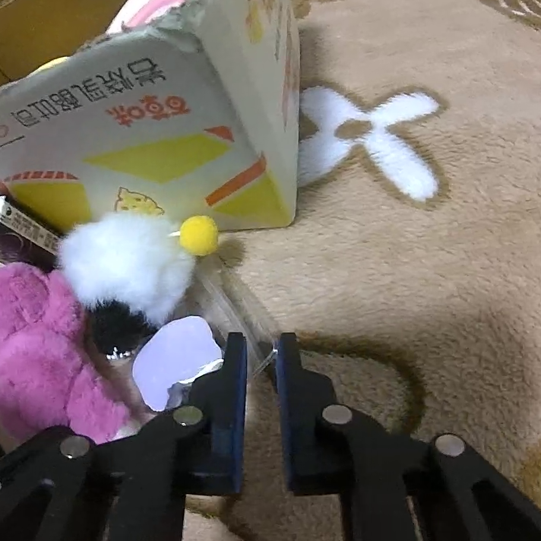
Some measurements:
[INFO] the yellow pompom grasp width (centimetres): 1.5
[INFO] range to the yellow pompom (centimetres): 13.4
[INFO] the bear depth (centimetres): 12.9
